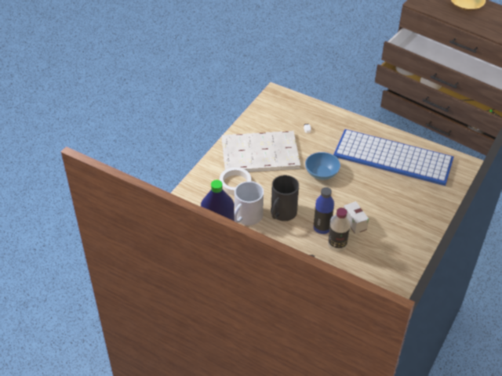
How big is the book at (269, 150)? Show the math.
Physical size ~ 23.0 cm
Edge pixels: (223, 154), (296, 149)
Apparent size = sqrt((296 - 223)**2 + (154 - 149)**2) = 73 px
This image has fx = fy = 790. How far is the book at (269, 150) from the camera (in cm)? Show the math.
Distance from the camera = focal length * physical size / apparent size = 790 * 23.0 / 73 = 248.9 cm
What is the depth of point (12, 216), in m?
3.284
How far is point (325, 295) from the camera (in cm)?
163.0
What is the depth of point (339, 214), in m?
2.131
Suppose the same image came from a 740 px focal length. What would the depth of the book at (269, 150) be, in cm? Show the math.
Distance from the camera = focal length * physical size / apparent size = 740 * 23.0 / 73 = 233.2 cm
